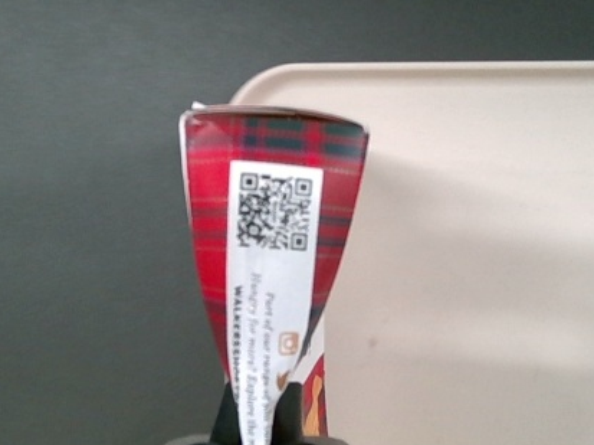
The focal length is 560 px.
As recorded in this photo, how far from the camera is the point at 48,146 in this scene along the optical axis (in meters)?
0.271

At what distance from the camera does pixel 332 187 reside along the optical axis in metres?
0.121

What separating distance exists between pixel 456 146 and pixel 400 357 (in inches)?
4.12

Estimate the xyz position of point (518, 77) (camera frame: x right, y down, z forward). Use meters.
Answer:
(0.100, -0.066, 0.252)

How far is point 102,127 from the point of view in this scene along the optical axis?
26.8 centimetres

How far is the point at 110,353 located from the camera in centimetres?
28.2

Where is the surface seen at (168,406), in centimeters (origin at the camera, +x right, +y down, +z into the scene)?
(-6.5, 9.4, 28.4)

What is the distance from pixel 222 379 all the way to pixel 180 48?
0.162m

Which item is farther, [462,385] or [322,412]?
[462,385]

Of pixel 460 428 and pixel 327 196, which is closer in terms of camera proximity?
pixel 327 196

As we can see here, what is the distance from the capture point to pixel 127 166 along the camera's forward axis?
0.270 metres

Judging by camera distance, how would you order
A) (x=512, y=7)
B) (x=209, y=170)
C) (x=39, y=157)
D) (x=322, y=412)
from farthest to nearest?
(x=39, y=157) > (x=512, y=7) > (x=322, y=412) > (x=209, y=170)

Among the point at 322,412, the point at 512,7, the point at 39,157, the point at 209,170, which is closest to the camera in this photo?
the point at 209,170

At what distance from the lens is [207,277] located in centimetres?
12.2

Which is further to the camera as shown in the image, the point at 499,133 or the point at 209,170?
the point at 499,133

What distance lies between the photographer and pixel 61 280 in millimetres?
279

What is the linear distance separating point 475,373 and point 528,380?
1.02 inches

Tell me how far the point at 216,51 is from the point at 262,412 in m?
0.188

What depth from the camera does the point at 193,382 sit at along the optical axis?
281 millimetres

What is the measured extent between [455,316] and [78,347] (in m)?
0.189

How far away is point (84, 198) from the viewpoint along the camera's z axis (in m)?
0.273

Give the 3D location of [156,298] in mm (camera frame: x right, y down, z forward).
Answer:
(-70, 38, 277)

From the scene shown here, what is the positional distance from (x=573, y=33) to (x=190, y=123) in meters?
0.207
